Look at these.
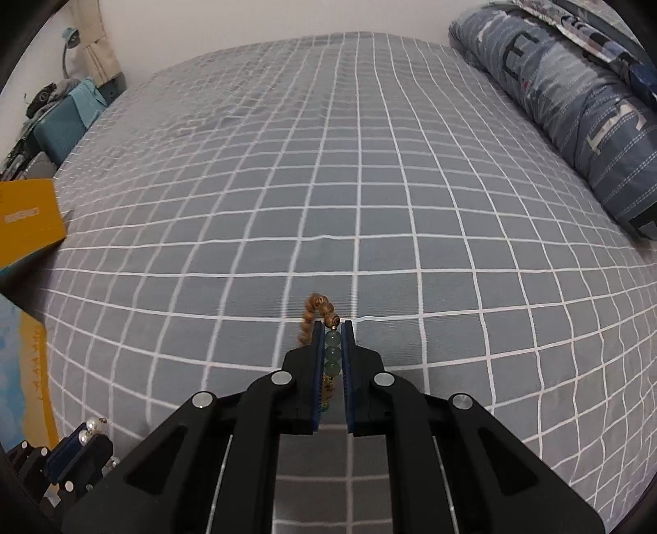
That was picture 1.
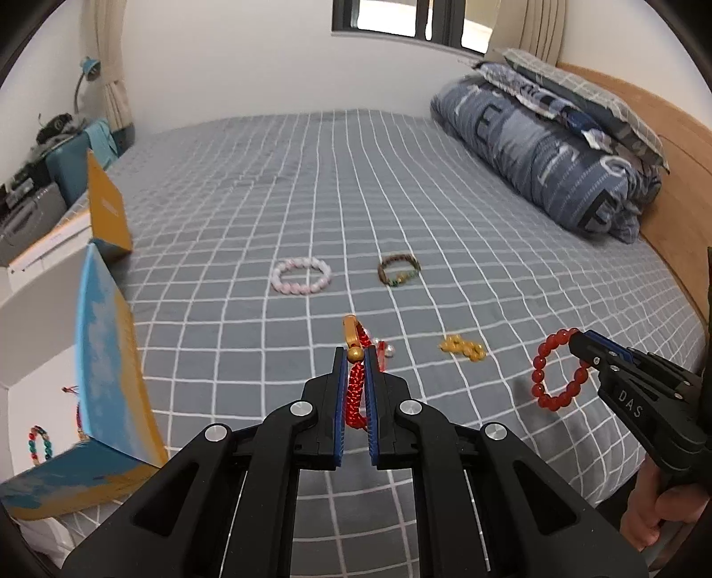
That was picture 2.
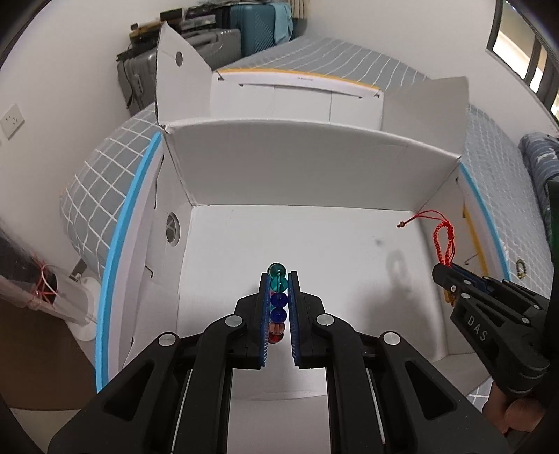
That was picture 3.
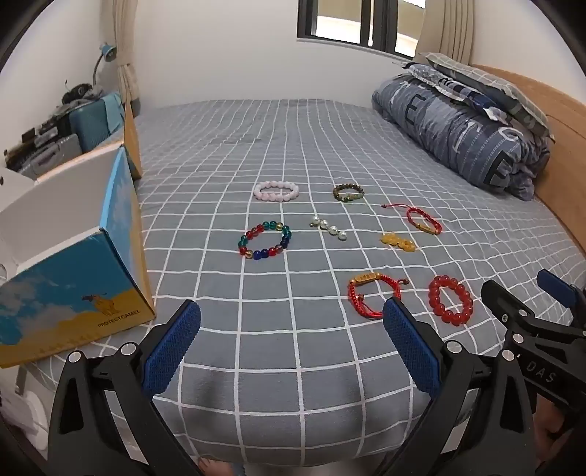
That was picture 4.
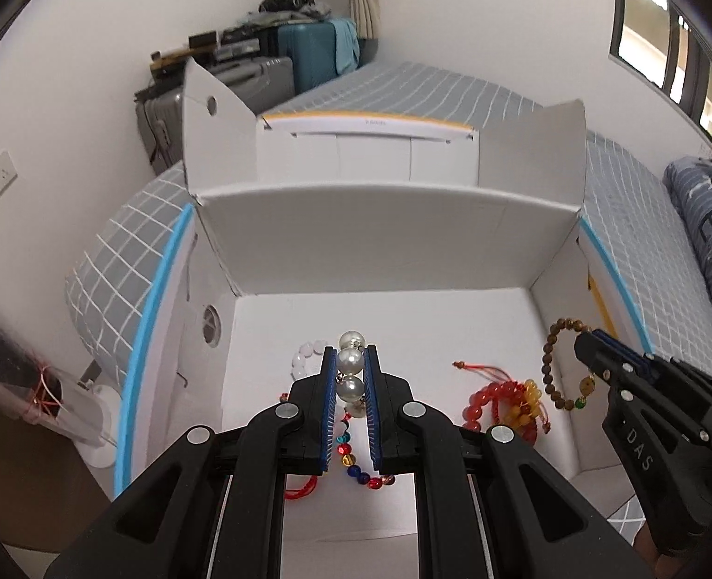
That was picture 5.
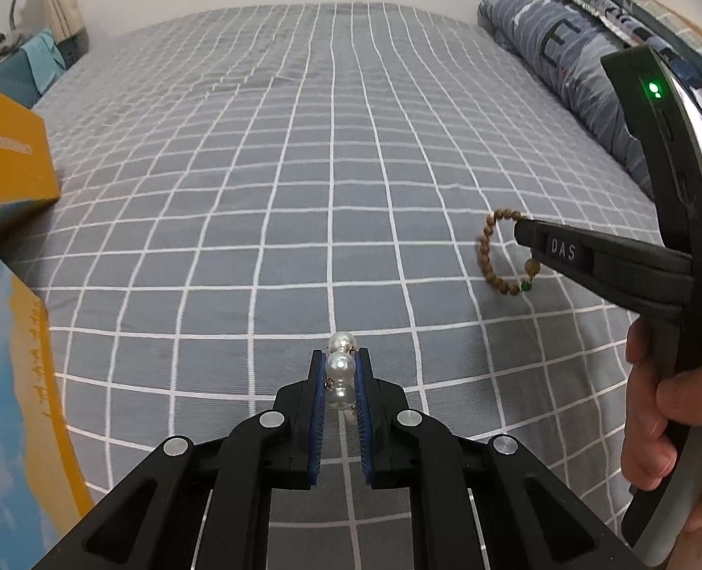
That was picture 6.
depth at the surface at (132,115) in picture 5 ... 19.6 inches.
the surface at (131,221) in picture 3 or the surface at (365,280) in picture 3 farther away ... The surface at (365,280) in picture 3.
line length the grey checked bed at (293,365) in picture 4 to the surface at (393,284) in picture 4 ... 5.7 inches.
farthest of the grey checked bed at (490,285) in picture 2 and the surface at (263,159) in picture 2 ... The surface at (263,159) in picture 2.
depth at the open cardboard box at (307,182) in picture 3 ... 9.1 inches.
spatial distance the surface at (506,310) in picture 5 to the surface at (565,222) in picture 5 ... 4.4 inches.
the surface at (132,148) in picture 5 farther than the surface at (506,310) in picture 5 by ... 11.3 inches.
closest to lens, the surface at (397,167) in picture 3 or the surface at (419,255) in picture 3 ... The surface at (397,167) in picture 3.
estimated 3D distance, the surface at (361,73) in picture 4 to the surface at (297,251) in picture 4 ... 48.8 inches.
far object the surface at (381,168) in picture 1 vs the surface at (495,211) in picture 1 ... The surface at (381,168) in picture 1.
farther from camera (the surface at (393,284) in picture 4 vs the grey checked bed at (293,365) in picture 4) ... The surface at (393,284) in picture 4.
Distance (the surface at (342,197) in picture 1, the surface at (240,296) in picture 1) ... 5.3 inches.
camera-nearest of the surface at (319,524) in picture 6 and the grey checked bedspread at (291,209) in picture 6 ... The surface at (319,524) in picture 6.
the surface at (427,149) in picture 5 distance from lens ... 15.2 inches.
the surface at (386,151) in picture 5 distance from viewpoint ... 15.1 inches.
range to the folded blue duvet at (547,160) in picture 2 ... 19.8 inches.
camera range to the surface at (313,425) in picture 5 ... 2.8 inches.
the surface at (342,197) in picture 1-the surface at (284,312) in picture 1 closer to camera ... The surface at (284,312) in picture 1.
